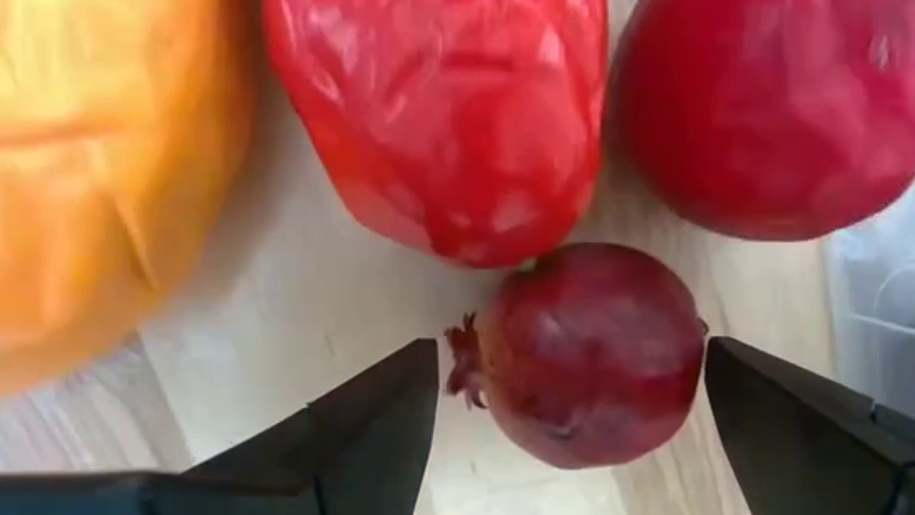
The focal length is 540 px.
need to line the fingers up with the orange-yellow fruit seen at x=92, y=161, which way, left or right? left
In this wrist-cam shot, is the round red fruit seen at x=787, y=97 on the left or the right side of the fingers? right
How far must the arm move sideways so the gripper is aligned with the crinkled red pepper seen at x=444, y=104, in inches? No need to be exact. left by 1 inch
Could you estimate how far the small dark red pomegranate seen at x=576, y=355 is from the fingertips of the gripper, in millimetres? 7 millimetres
